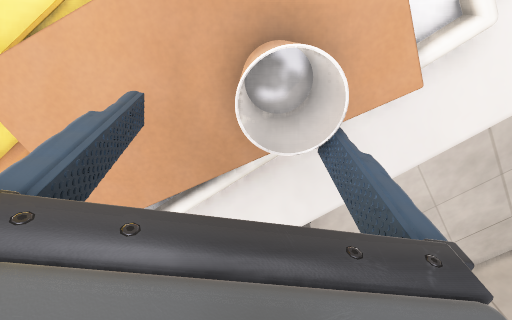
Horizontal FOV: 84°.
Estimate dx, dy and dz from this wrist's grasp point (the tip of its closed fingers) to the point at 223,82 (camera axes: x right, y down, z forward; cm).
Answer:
(-1.4, -4.1, 4.1)

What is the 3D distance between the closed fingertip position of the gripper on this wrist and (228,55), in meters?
0.069

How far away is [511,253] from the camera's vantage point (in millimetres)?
1502

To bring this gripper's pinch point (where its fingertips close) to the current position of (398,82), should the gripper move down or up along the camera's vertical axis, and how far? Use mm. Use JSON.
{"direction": "up", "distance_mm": 44}

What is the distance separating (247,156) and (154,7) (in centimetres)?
14.8

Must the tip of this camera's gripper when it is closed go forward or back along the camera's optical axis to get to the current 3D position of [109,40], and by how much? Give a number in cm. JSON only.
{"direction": "forward", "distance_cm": 2.1}

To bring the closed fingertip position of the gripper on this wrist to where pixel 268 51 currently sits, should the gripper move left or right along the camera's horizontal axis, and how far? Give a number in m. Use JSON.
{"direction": "right", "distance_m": 0.021}

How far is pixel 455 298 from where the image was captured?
7.2 cm

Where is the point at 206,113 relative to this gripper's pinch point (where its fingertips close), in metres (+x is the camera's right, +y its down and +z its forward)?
(-0.031, -0.017, 0.054)

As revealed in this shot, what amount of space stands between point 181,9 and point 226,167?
0.144 metres

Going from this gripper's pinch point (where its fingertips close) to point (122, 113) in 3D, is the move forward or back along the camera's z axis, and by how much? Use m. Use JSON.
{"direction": "back", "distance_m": 0.051}

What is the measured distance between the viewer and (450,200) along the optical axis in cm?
132.5

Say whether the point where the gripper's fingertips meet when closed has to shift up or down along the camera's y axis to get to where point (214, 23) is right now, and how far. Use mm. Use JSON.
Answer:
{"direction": "up", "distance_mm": 82}

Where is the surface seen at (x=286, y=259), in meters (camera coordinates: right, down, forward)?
(0.008, 0.025, 0.071)

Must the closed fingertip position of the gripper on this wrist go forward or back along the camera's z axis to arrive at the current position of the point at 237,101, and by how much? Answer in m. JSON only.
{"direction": "back", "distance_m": 0.030}

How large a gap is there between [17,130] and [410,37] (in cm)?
35.4

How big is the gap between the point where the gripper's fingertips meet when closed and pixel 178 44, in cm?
8.8

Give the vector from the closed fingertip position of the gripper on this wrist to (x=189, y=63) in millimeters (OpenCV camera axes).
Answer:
(-42, -55, 33)

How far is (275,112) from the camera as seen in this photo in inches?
9.97

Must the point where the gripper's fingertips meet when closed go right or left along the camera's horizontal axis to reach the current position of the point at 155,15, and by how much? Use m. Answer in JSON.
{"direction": "left", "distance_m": 0.064}
